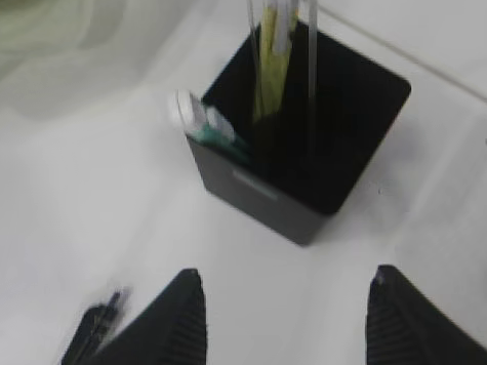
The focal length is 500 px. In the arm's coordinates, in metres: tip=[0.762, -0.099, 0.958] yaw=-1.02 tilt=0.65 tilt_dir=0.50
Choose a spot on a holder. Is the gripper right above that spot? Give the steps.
Holder: at (257, 197)
Where the gripper would land: (268, 288)
Offset right in the image ≈ -0.007 m
Offset up in the image ≈ 0.041 m
Image right, in the arm's axes = (cos(yaw), sin(yaw)) = (cos(-1.02), sin(-1.02)) = (0.523, -0.852)
Image up, in the arm's axes = (-sin(yaw), cos(yaw)) = (0.852, 0.523)
Move = offset right × image right + offset up × image up = -0.007 × (0.523, -0.852) + 0.041 × (0.852, 0.523) = (0.031, 0.027) m
New position = tip + move = (0.762, -0.099) + (0.031, 0.027) = (0.793, -0.072) m
Distance to move = √(0.031² + 0.027²) = 0.041 m
Lined up (within 0.02 m)? 0.041 ≥ 0.02, so no
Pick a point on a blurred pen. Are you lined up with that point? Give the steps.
Blurred pen: at (87, 334)
Where the gripper would land: (268, 288)
Offset right in the image ≈ -0.096 m
Offset up in the image ≈ -0.023 m
Image right, in the arm's axes = (cos(yaw), sin(yaw)) = (cos(-1.02), sin(-1.02)) = (0.523, -0.852)
Image up, in the arm's axes = (-sin(yaw), cos(yaw)) = (0.852, 0.523)
Move = offset right × image right + offset up × image up = -0.096 × (0.523, -0.852) + (-0.023) × (0.852, 0.523) = (-0.070, 0.070) m
New position = tip + move = (0.762, -0.099) + (-0.070, 0.070) = (0.692, -0.029) m
Distance to move = √((-0.070)² + 0.070²) = 0.099 m
Lined up (within 0.02 m)? 0.099 ≥ 0.02, so no
